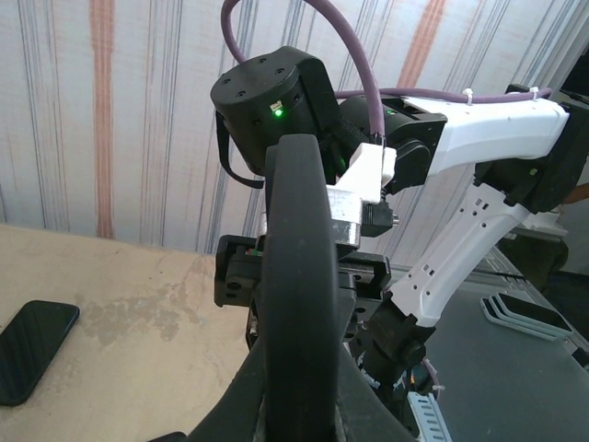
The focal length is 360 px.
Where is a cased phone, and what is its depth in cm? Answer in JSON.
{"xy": [532, 313], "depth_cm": 75.0}
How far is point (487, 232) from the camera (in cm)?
42.1
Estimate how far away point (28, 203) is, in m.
0.712
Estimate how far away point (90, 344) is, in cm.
49.5
